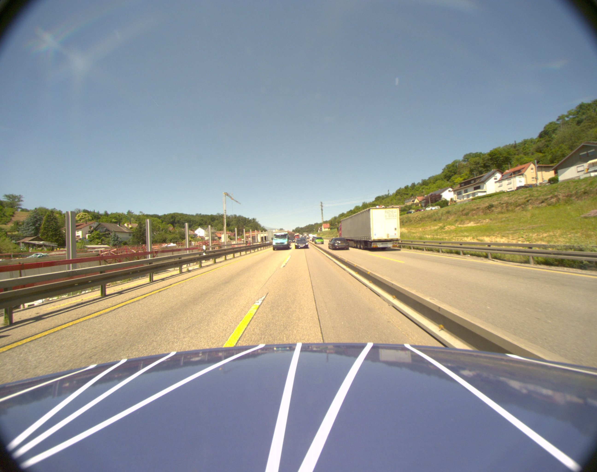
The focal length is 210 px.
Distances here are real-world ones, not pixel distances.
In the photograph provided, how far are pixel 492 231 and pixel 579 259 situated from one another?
74.9 feet

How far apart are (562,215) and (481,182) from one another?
58273 mm

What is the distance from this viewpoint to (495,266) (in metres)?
9.69

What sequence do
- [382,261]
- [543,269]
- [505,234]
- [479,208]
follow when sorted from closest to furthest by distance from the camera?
[543,269]
[382,261]
[505,234]
[479,208]

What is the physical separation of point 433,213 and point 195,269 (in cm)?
7019

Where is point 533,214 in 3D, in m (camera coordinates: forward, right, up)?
(32.02, 35.70, 3.61)

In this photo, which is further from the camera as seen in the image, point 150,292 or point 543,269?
point 543,269

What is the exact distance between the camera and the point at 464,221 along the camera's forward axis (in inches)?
1887

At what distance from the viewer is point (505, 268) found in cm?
904

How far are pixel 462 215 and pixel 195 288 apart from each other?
62.9m

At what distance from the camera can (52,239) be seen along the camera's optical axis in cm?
7381

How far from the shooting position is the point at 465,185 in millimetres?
78078

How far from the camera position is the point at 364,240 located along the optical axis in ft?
68.2

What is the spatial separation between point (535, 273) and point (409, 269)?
4196 mm

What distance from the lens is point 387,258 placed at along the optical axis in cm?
1404

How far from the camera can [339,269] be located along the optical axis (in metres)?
10.0

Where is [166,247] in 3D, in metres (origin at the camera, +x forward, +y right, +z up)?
(49.11, -31.16, -2.24)

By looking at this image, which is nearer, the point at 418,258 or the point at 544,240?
the point at 418,258

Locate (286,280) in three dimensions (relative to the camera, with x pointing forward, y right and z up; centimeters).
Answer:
(810, -53, -162)

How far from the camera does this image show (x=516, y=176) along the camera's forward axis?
59244 millimetres

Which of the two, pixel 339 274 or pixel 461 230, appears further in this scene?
pixel 461 230

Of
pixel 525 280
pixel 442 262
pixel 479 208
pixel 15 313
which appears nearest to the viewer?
pixel 15 313

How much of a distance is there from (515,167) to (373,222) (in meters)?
77.0
